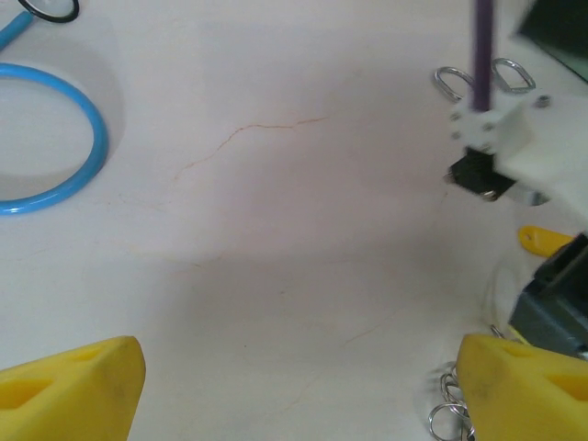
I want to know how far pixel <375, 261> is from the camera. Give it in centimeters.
Depth: 22.8 centimeters.
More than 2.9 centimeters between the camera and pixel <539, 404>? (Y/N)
Y
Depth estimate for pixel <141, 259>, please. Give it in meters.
Somewhere near 0.207 meters.
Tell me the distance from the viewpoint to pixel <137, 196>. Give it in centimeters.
Looks like 22.8 centimeters.
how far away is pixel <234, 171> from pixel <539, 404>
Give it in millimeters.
About 214 millimeters apart.
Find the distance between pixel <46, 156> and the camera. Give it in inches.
Approximately 9.2 inches.
